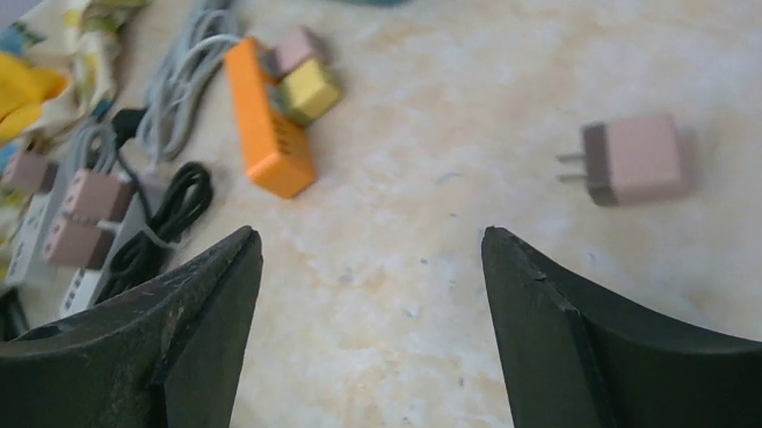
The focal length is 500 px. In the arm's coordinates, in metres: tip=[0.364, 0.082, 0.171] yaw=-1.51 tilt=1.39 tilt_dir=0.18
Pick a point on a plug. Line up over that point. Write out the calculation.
Plug: at (632, 159)
Spot straight below the gripper: (538, 326)
Offset right in the image ≈ 0.066 m
Offset up in the image ≈ 0.071 m
Image right, in the arm's axes = (cos(yaw), sin(yaw)) = (cos(-1.51), sin(-1.51)) = (0.061, -0.998)
Image up, in the arm's axes = (-sin(yaw), cos(yaw)) = (0.998, 0.061)
Move = offset right * image right + offset up * image up = 0.066 * (0.061, -0.998) + 0.071 * (0.998, 0.061) = (0.075, -0.062) m
Goal = tip + move = (0.364, 0.082) + (0.075, -0.062) = (0.439, 0.020) m
Distance to move = sqrt(0.075^2 + (-0.062)^2) = 0.097 m
Lined up already (within 0.02 m)? 0.097 >= 0.02, so no
